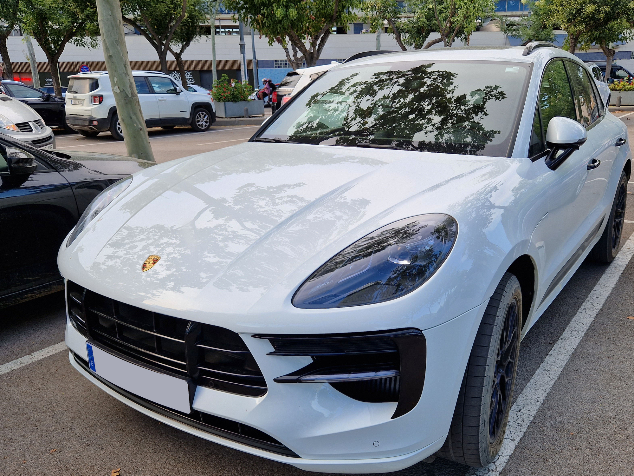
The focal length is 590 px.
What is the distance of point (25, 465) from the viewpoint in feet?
7.71

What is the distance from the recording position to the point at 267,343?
1782mm

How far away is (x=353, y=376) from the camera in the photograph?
5.78ft

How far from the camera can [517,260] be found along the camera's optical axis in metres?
2.28

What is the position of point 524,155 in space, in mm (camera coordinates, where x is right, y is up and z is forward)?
(923, 363, 2606)

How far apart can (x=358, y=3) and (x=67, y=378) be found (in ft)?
70.9

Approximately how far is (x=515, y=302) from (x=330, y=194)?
837 mm

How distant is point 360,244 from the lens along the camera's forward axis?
1.97 m

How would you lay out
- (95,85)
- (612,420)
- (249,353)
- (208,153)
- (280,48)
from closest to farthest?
(249,353), (612,420), (208,153), (95,85), (280,48)

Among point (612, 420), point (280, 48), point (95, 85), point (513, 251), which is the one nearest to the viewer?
point (513, 251)

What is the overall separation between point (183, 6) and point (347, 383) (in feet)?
75.9

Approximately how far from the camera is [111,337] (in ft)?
7.12

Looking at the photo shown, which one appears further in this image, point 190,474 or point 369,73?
point 369,73

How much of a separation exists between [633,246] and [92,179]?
454 centimetres

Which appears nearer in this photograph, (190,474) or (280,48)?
(190,474)

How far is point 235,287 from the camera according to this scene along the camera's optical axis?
1.86m

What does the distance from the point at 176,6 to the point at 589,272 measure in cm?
2503

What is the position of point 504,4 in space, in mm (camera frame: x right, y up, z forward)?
(16664, 20685, 52623)

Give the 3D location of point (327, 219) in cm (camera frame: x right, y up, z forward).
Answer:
(4, 7, 214)

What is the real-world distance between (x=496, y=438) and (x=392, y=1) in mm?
27737

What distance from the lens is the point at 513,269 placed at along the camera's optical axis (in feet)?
7.59

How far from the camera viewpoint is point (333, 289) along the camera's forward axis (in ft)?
5.94

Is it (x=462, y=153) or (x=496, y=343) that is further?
(x=462, y=153)
